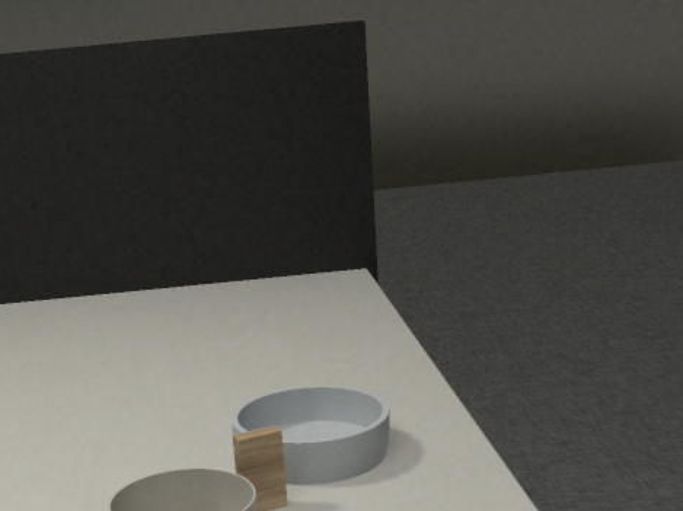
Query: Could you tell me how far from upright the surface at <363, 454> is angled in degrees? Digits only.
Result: 6
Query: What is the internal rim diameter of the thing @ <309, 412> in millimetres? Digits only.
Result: 95
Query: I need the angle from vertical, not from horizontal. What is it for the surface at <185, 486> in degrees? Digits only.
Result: 3
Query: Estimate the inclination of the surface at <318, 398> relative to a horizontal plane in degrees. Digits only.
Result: 88
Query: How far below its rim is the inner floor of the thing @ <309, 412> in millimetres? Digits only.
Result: 24
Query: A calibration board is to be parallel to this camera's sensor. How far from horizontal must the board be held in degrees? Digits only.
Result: 76
